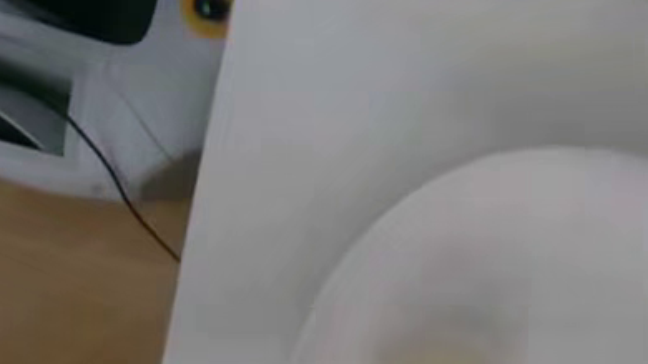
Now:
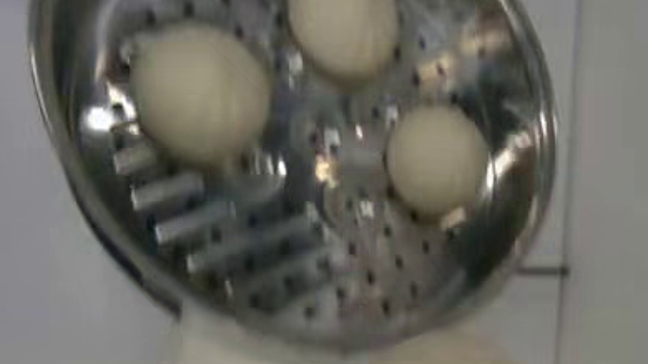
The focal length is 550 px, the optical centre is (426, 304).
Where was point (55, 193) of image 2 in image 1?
out of view
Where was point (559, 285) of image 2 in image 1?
out of view
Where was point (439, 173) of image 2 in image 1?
out of view
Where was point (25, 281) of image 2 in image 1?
out of view
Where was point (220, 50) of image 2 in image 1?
out of view
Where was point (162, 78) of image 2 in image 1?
out of view
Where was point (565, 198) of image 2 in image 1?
out of view
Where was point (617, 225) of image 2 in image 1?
out of view
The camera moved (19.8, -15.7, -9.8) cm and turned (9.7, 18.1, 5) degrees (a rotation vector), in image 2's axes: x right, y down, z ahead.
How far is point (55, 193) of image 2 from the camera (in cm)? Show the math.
Match in image 1: out of view, so can't triangulate
Depth by eye ≈ 43.6 cm
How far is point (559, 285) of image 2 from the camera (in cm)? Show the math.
Match in image 1: out of view, so can't triangulate
Depth by eye ≈ 62.7 cm
